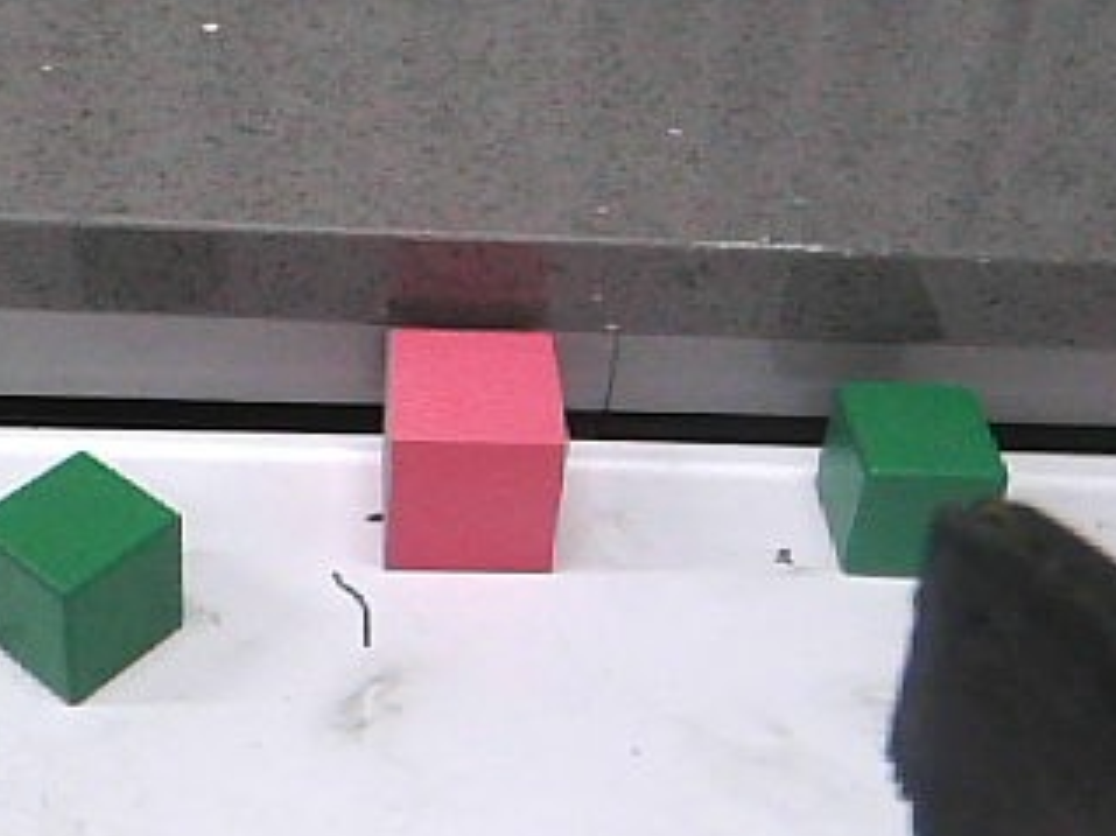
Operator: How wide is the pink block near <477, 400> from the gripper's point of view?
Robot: 5.9 cm
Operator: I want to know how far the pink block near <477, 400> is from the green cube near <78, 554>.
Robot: 14.2 cm
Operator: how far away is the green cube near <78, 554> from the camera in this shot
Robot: 52.8 cm
